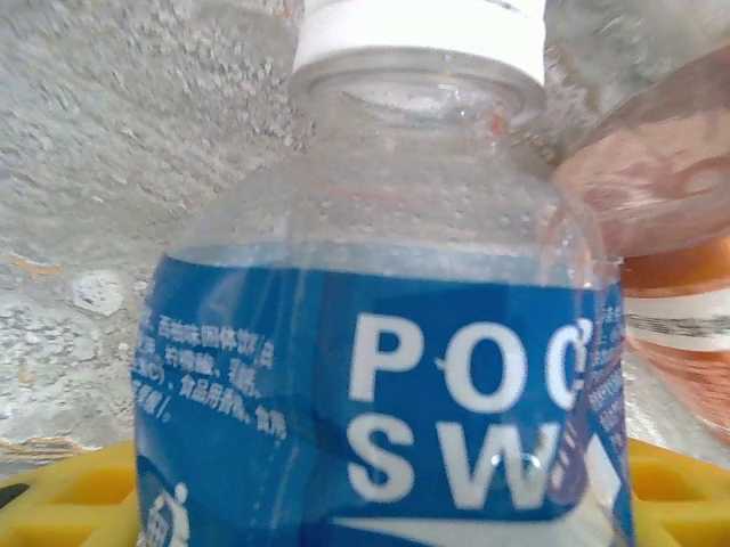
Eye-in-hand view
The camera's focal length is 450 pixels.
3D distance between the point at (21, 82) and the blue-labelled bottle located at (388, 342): 0.098 metres.
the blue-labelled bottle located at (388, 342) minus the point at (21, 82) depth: -0.042 metres.
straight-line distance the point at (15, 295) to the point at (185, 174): 0.044 metres.
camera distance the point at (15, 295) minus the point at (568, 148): -0.022 metres.
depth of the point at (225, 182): 0.102 metres.
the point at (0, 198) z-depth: 0.093 metres.
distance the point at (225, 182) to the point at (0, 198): 0.046 metres.
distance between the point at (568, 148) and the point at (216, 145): 0.088 metres.
